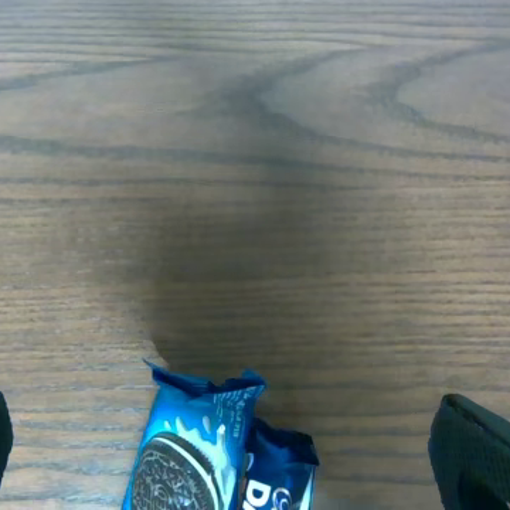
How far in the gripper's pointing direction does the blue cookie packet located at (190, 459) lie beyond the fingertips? 0.054m
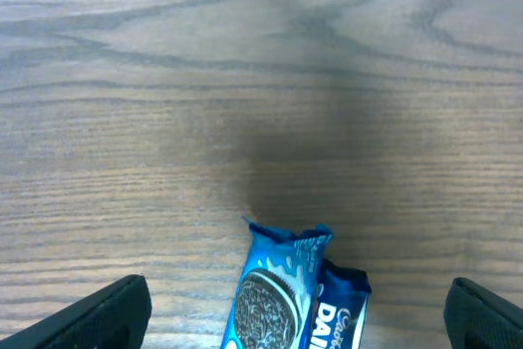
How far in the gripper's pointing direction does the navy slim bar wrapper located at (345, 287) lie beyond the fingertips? 0.072m
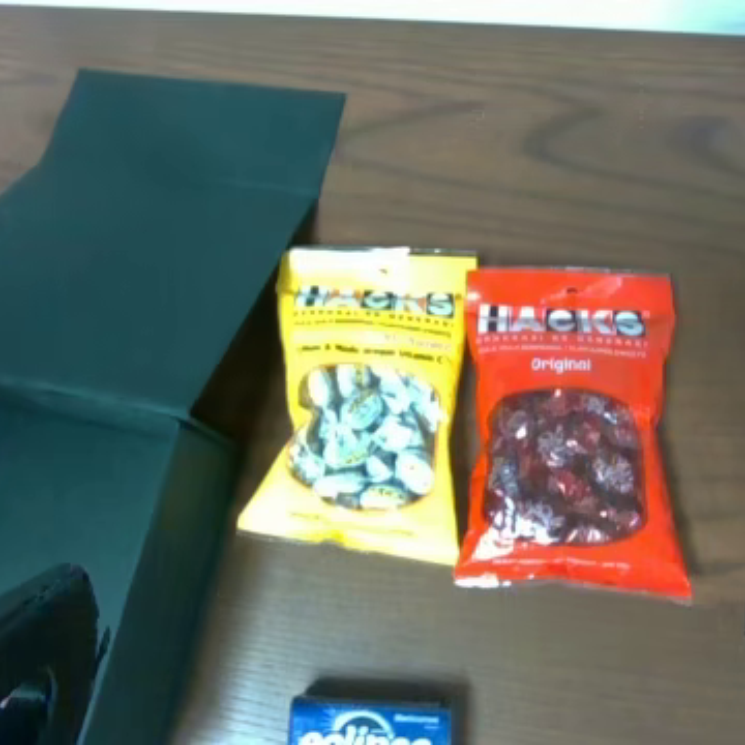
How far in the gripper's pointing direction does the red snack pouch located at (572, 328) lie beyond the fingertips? 0.262m
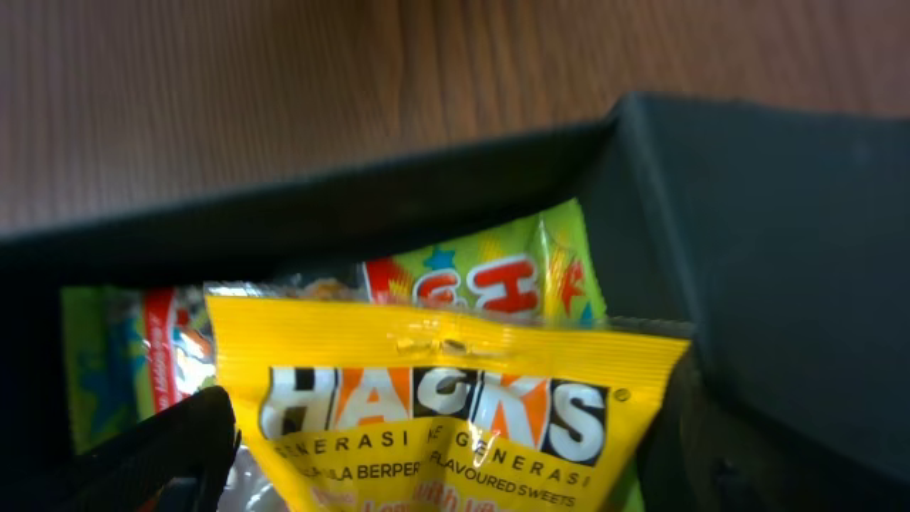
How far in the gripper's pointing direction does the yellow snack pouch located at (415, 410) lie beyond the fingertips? 0.016m
